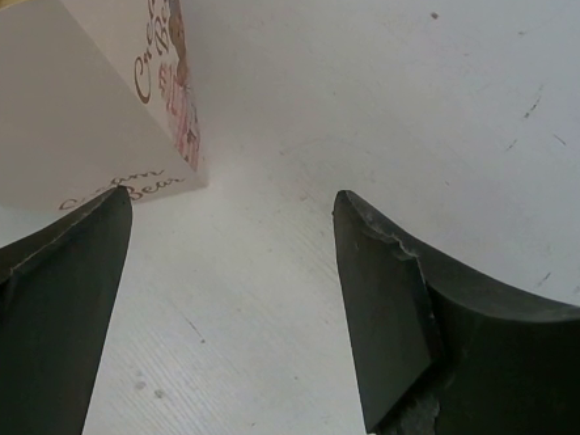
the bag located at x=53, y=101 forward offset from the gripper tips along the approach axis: 67 millimeters
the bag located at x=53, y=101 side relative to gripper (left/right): Left
